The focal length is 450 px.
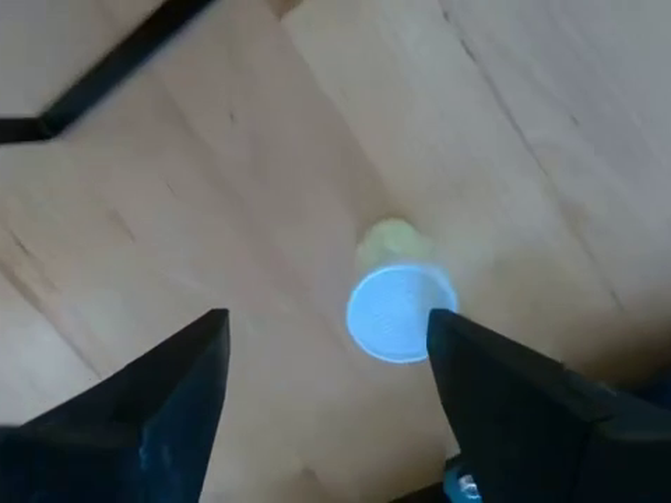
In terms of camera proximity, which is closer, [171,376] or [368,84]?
[171,376]

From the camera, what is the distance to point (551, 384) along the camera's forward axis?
70mm

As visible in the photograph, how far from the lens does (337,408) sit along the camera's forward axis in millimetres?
194

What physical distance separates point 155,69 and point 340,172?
77 millimetres

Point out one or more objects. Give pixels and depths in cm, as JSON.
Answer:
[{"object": "yellow bottle", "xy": [400, 302], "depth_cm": 11.3}, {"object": "worktop", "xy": [572, 154], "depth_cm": 15.8}]

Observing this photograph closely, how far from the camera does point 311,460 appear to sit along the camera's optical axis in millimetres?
202

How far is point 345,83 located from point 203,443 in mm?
123

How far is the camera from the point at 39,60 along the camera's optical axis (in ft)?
0.53

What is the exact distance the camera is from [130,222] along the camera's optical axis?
6.94 inches

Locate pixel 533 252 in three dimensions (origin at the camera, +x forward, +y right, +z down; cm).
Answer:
(16.9, 7.0, 0.0)

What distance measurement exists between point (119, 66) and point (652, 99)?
180 millimetres

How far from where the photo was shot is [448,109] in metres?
0.16

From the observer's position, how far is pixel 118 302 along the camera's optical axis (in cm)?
18.7

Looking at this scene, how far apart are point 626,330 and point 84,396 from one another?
18.1 cm

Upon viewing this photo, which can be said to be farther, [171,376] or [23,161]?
[23,161]

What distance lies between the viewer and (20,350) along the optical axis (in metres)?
0.20

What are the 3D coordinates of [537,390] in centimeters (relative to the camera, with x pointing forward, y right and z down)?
(7.1, 3.0, 2.1)
